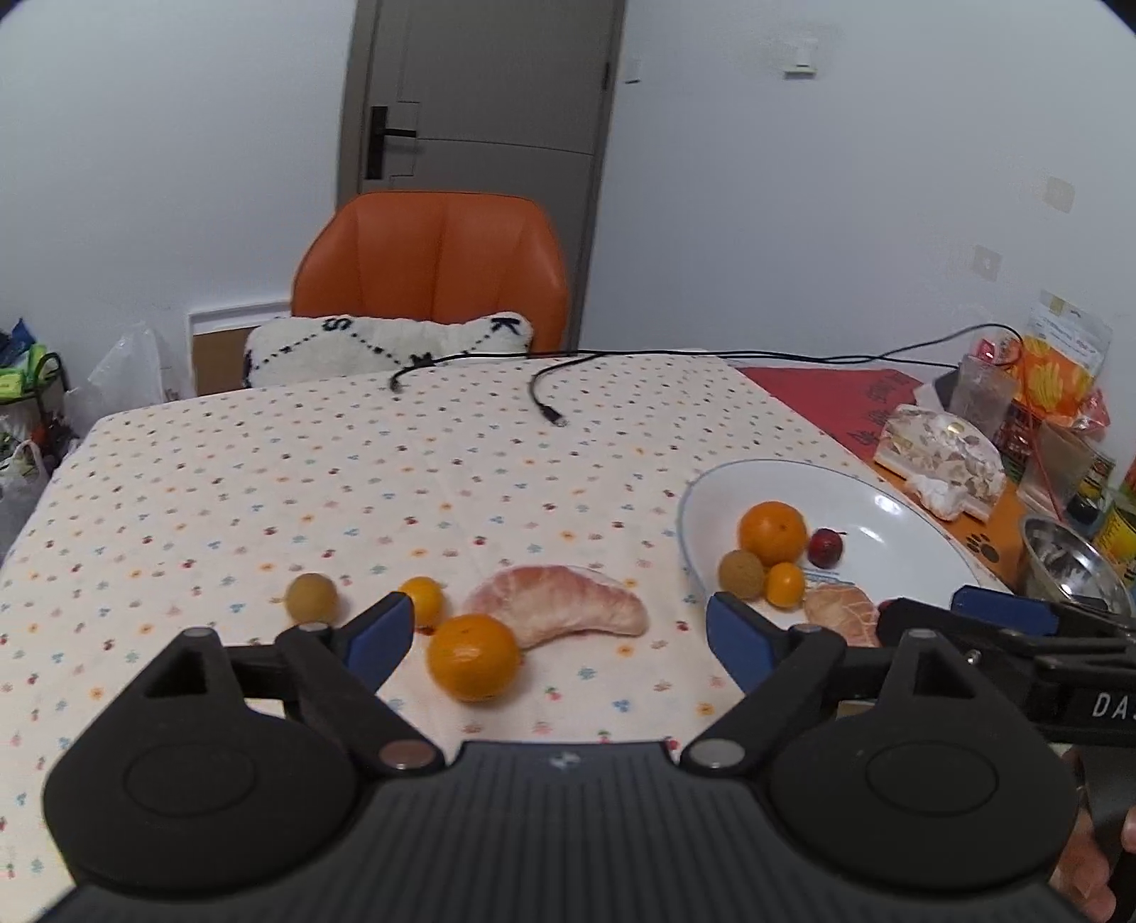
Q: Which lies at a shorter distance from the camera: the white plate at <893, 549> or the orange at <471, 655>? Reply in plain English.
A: Of the orange at <471, 655> and the white plate at <893, 549>, the one nearer the lens is the orange.
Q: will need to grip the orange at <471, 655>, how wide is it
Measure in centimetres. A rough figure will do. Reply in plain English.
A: The orange at <471, 655> is approximately 4 centimetres in width.
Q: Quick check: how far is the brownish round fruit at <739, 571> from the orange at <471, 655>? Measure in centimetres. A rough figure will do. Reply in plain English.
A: The brownish round fruit at <739, 571> and the orange at <471, 655> sit about 15 centimetres from each other.
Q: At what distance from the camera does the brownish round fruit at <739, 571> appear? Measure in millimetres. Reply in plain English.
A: Looking through the camera, the brownish round fruit at <739, 571> is about 269 millimetres away.
